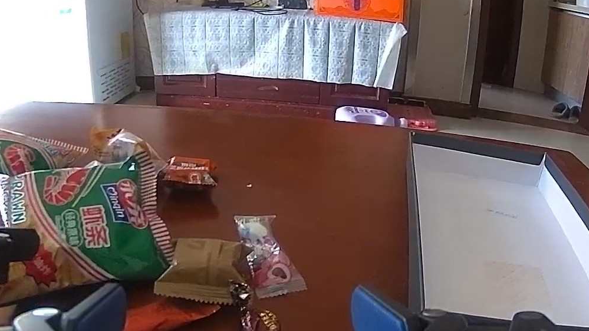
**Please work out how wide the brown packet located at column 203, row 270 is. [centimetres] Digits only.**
5.1

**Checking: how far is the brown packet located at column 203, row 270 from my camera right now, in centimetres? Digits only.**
28.6

